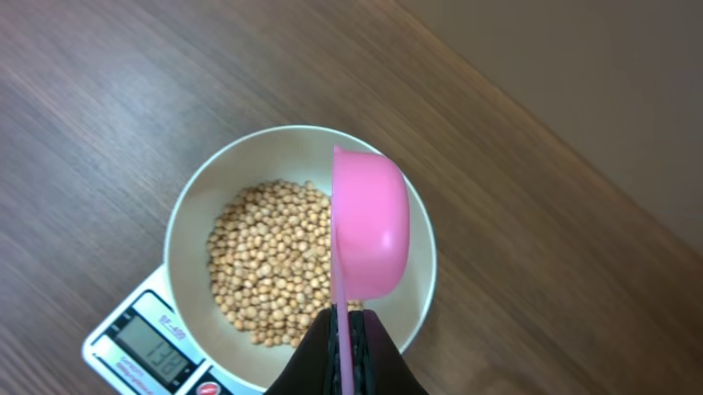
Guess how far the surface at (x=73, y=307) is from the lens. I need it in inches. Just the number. 10.4
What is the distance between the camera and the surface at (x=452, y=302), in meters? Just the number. 0.340
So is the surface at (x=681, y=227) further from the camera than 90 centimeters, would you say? no
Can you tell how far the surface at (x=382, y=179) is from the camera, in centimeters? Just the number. 15.2
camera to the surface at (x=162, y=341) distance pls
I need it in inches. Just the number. 10.1
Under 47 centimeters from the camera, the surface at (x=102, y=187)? yes
